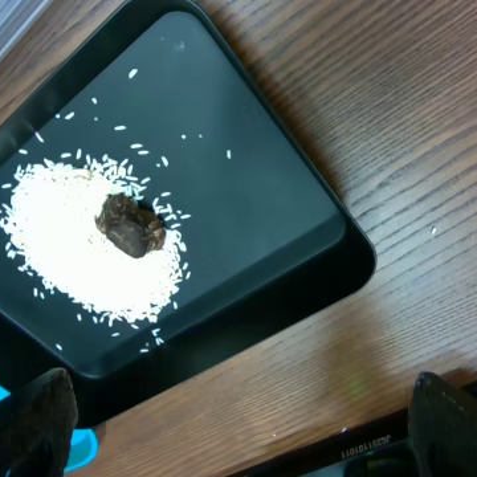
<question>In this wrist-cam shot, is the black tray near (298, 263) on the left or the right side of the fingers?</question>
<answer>right</answer>
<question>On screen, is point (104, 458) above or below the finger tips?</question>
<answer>below</answer>
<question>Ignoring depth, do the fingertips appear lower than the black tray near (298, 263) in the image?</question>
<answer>yes</answer>
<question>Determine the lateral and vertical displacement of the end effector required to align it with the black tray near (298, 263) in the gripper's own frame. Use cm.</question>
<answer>right by 3.8; down by 6.4</answer>
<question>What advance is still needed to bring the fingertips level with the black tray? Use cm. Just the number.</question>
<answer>18.3</answer>
